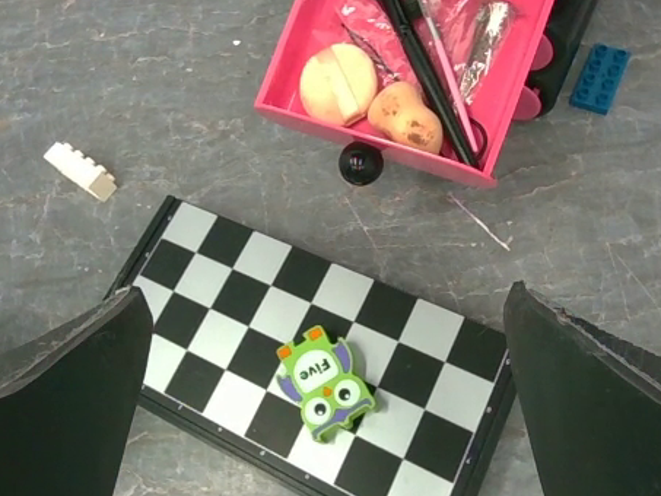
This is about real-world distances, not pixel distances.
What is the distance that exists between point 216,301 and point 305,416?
0.120 metres

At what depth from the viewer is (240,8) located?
2.143 feet

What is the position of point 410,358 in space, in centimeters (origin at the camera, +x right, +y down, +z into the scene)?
(5.6, 7.7, 44.5)

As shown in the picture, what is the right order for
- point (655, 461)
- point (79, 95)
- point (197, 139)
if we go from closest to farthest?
point (655, 461) → point (197, 139) → point (79, 95)

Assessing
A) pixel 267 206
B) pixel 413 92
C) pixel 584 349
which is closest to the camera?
pixel 584 349

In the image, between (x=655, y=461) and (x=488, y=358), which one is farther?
(x=488, y=358)

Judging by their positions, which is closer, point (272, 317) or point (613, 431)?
point (613, 431)

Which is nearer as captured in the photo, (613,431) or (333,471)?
(613,431)

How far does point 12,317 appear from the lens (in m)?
0.560

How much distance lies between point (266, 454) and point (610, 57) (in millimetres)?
433

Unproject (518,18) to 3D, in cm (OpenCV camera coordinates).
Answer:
(12.6, -15.4, 41.6)

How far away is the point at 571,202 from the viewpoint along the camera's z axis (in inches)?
19.95

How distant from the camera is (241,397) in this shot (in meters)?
0.456

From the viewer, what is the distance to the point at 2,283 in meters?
0.575

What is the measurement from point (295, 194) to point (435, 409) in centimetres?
22.5

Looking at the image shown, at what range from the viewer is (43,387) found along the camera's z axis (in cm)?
9.6

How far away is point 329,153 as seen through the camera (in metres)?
0.565

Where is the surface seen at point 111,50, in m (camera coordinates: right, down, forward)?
(-0.232, -0.210, 0.663)

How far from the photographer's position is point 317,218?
0.542 metres

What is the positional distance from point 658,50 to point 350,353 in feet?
1.253

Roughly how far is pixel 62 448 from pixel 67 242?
0.516 meters

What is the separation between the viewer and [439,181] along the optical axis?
1.753 feet

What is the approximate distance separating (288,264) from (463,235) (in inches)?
5.67
